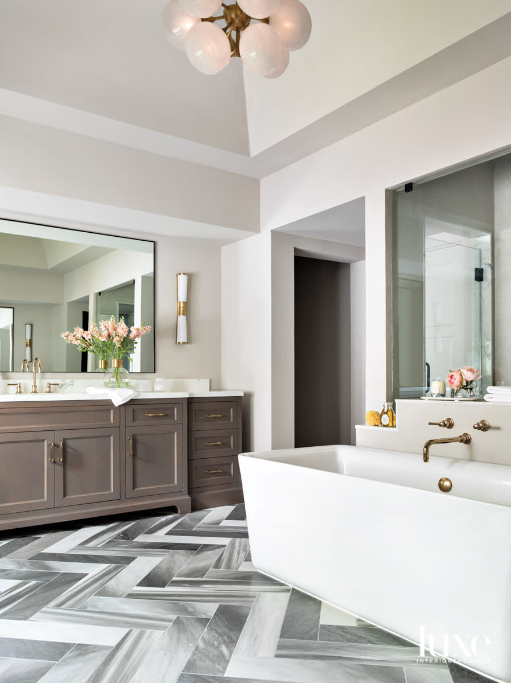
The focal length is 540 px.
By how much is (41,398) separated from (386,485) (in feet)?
7.60

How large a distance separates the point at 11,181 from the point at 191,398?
1.91m

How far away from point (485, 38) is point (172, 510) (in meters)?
3.51

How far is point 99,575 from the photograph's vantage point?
2.75 metres

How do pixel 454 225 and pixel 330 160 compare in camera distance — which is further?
pixel 330 160

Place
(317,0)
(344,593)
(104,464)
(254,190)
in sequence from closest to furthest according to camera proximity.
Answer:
(344,593) < (317,0) < (104,464) < (254,190)

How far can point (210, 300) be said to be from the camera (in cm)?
486

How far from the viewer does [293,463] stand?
2.92 metres

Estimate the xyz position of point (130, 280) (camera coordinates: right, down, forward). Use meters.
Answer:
(-1.01, -0.49, 4.37)

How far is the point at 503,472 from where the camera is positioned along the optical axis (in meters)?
2.35

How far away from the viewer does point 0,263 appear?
380 cm

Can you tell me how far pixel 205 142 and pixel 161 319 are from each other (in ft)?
4.90

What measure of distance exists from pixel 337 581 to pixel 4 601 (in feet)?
4.87

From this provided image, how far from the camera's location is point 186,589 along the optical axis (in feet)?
8.38

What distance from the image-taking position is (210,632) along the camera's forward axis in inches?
84.3

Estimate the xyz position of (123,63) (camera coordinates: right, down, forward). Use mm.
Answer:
(-805, -1691, 3297)

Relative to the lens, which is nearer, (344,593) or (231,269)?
(344,593)

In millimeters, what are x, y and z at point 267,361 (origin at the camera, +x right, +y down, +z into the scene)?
(98, 157, 4348)

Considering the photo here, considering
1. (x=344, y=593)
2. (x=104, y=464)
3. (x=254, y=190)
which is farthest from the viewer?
(x=254, y=190)

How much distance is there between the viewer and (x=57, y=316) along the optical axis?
4.00m

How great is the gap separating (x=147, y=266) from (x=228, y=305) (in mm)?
795

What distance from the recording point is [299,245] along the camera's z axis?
459 centimetres

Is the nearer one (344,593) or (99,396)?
(344,593)
